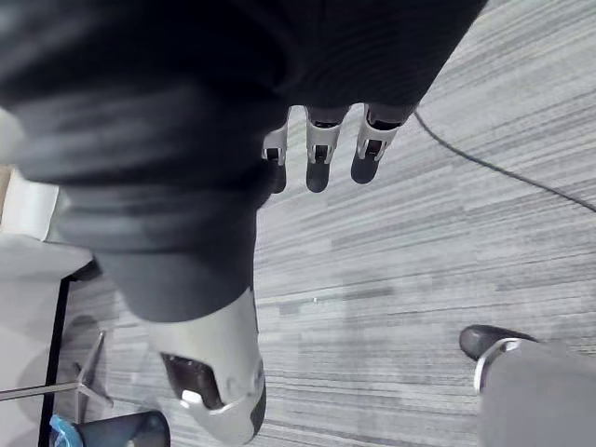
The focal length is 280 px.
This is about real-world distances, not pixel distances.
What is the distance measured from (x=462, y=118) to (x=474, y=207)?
19.0 centimetres

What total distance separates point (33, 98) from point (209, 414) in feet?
0.225

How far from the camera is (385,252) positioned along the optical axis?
0.603 m

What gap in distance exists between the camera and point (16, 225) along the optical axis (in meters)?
1.058

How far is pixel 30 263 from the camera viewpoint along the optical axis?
3.708 ft

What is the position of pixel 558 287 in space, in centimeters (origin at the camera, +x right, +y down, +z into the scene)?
(42.5, 8.2, 44.0)

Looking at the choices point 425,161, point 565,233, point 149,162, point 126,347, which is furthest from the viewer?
point 126,347

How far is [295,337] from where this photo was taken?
0.692 meters

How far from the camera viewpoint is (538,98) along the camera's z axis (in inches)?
19.88

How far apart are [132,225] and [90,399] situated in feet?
5.594

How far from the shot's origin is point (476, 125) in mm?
553

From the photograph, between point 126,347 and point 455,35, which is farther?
point 126,347

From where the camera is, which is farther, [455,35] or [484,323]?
[484,323]

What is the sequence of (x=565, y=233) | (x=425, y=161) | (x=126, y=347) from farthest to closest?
(x=126, y=347) > (x=425, y=161) > (x=565, y=233)

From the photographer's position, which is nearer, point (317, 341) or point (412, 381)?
point (412, 381)

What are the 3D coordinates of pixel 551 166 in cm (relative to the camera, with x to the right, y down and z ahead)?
(44.7, -11.9, 47.5)

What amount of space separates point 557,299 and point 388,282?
0.261m

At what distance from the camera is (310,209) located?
742mm

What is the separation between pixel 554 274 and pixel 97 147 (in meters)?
0.611

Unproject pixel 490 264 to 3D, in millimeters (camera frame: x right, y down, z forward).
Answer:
(354, 52, 496)

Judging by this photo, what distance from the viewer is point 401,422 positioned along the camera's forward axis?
52.3 cm

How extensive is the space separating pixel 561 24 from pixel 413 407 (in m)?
0.769

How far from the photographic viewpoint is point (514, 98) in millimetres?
528
